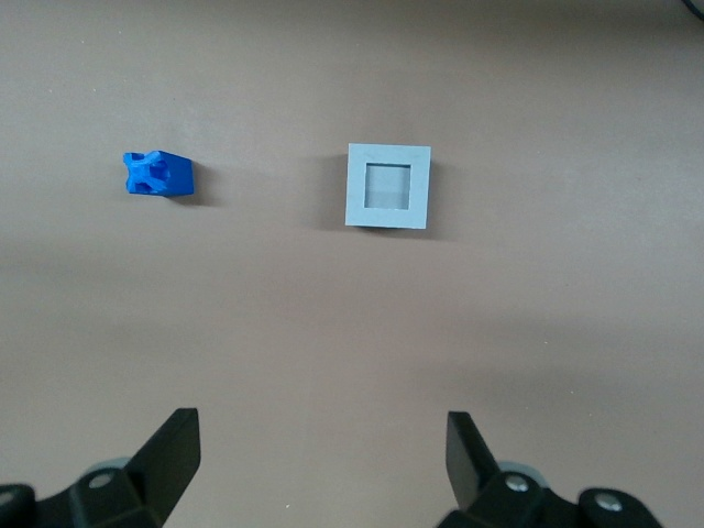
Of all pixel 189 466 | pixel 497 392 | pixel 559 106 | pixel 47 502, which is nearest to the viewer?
pixel 47 502

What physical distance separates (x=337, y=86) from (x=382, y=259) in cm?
22.9

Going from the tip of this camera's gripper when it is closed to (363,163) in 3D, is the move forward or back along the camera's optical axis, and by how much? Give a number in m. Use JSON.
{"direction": "forward", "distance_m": 0.316}

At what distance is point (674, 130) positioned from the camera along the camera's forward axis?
532 mm

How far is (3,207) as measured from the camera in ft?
1.873

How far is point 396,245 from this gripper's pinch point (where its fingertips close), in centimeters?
41.7

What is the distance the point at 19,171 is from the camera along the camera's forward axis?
1.853 ft

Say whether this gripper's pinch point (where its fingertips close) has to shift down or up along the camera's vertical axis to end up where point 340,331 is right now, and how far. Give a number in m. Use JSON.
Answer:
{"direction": "down", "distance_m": 0.038}

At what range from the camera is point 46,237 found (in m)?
0.574

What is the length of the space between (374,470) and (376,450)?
0.099ft

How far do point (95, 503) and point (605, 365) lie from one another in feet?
2.059

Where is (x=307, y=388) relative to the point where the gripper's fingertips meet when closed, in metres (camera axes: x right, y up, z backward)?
(-0.059, -0.119, -0.433)

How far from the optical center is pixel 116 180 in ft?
1.845

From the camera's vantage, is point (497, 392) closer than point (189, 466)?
No

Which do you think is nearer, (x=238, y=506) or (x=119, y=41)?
(x=119, y=41)

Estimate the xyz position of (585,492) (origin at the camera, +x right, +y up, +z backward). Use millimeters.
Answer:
(58, -57, -106)

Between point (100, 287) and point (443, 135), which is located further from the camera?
point (100, 287)

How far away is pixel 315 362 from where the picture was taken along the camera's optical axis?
22.94 inches

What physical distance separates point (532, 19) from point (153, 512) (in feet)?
2.023

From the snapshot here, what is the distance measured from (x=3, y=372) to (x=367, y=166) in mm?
591

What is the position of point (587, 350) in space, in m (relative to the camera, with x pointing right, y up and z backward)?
(0.312, -0.116, -0.568)

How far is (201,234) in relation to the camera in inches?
22.32

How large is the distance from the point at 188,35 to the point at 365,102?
24.2 cm

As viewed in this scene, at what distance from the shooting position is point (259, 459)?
23.71 inches

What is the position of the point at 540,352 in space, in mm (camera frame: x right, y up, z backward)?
(248, -119, -571)

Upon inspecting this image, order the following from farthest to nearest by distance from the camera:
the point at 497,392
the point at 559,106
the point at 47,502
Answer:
the point at 497,392 > the point at 559,106 > the point at 47,502

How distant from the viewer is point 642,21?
1.701 ft
